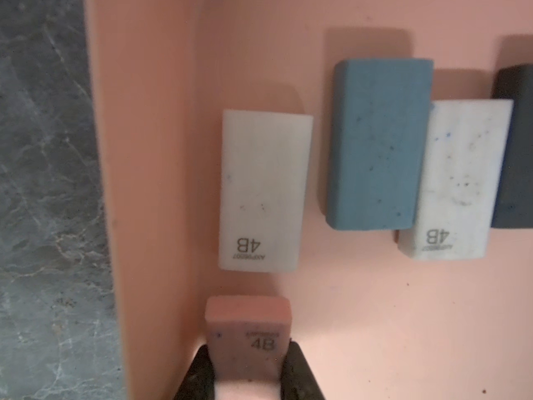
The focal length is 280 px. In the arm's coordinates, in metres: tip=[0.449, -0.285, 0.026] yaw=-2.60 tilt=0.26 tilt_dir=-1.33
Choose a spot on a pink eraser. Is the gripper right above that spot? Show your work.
Pink eraser: at (246, 322)
Going straight down, the gripper lands at: (249, 363)
Gap right in the picture ≈ -0.001 m
Gap up in the picture ≈ 0.023 m
Picture right, in the arm's axes = (cos(yaw), sin(yaw)) = (cos(-2.60), sin(-2.60)) = (-0.857, -0.516)
Picture up, in the arm's axes = (-sin(yaw), cos(yaw)) = (0.516, -0.857)
Move = gap right × picture right + gap up × picture up = -0.001 × (-0.857, -0.516) + 0.023 × (0.516, -0.857) = (0.013, -0.019) m
New position = tip + move = (0.449, -0.285) + (0.013, -0.019) = (0.462, -0.304) m
Distance to move = √(0.013² + (-0.019)²) = 0.023 m
Lined up (within 0.02 m)? 0.023 ≥ 0.02, so no
